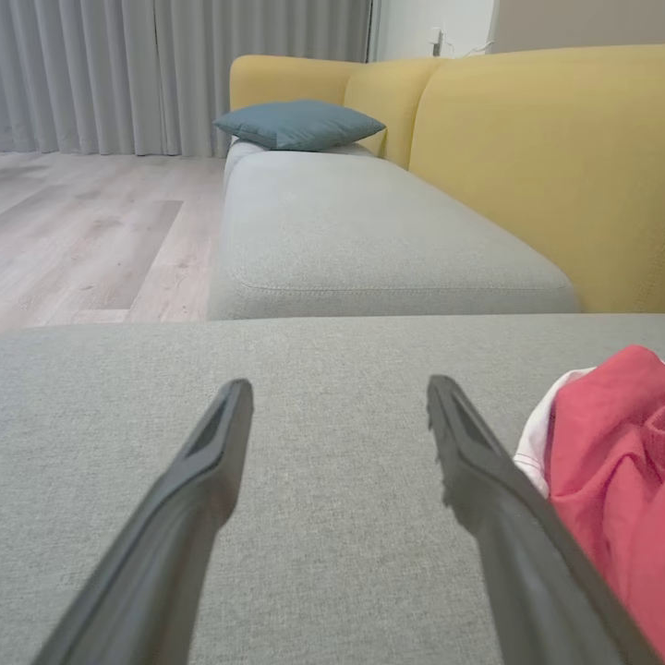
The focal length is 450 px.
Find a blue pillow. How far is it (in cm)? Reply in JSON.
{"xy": [310, 126], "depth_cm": 156.6}
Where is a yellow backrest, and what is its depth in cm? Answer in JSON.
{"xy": [658, 158], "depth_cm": 60.4}
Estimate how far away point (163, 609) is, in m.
0.060
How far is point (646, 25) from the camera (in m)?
0.959
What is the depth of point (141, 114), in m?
3.203
